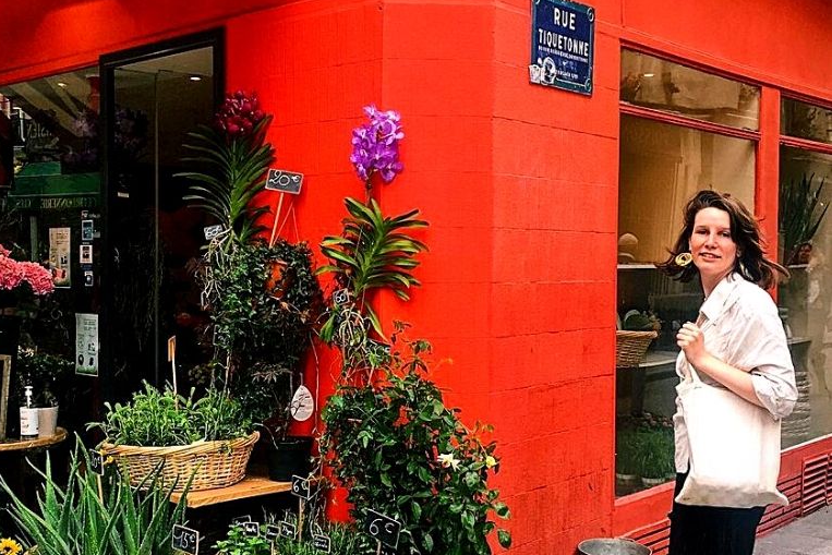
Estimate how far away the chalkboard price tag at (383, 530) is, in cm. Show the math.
Edges: (364, 521), (399, 534)
Real size ≈ 16.3 cm
Size in pixels = √((399 − 364)² + (534 − 521)²) = 37 px
Focal length ≈ 1130 px
Depth = focal length × real size ÷ size in pixels = 1130 × 16.3 ÷ 37 = 497.8 cm
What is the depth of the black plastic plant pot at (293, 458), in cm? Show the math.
Edges: (290, 436), (290, 481)
Real size ≈ 22.5 cm
Size in pixels = 481 − 436 = 45 px
Depth = focal length × real size ÷ size in pixels = 1130 × 22.5 ÷ 45 = 565.0 cm
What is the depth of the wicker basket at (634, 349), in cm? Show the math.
Edges: (616, 337), (657, 337)
Real size ≈ 25.0 cm
Size in pixels = 657 − 616 = 41 px
Depth = focal length × real size ÷ size in pixels = 1130 × 25.0 ÷ 41 = 689.0 cm
